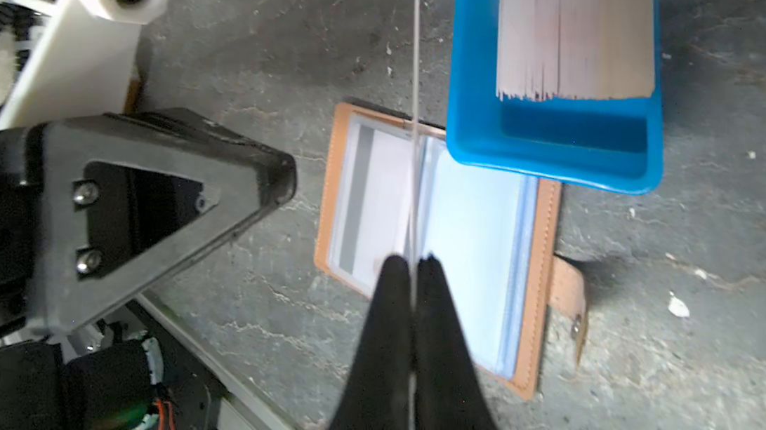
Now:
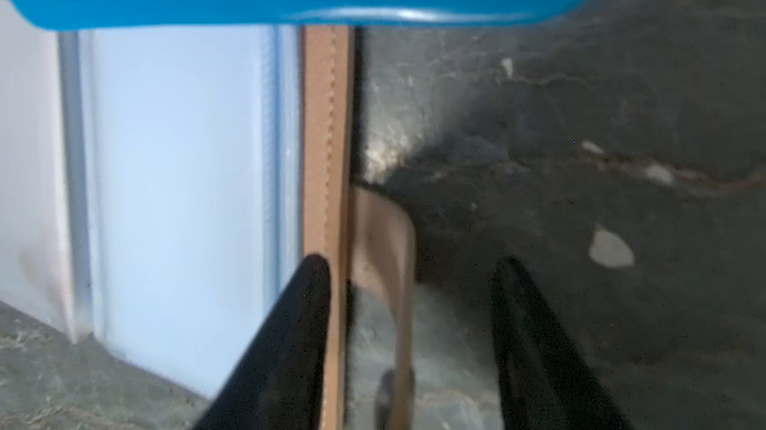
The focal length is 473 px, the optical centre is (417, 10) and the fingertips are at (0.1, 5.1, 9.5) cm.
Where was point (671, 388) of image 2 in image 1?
[708, 384]
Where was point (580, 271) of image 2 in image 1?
[665, 316]
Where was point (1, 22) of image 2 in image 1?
[390, 146]
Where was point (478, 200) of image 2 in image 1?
[615, 273]
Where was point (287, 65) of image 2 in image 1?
[530, 192]
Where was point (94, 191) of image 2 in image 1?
[421, 234]
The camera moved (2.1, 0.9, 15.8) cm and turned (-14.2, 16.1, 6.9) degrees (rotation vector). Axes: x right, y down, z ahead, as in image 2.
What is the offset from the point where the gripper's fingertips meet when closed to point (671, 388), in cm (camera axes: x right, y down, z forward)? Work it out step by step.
Match in image 1: (708, 384)
Lens distortion: small, but non-square pixels can throw off triangulation
Depth ~ 8.9 cm
Right of the camera ~ 4.8 cm
Down from the camera ~ 6.7 cm
From the fingertips = (right, down, depth) - fingertips = (4.8, 6.7, 8.9) - (0.1, 5.1, 9.5) = (4.7, 1.6, -0.6) cm
Is that point where the fingertips would close? maybe
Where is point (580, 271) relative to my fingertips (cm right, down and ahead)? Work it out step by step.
Match in image 1: (665, 316)
Lens distortion: small, but non-square pixels can throw off triangulation
Depth ~ 9.3 cm
Right of the camera ~ 3.2 cm
Down from the camera ~ 4.8 cm
From the fingertips = (right, down, depth) - fingertips = (3.2, 4.8, 9.3) - (0.1, 5.1, 9.5) = (3.1, -0.3, -0.2) cm
Is that point where the fingertips would close? maybe
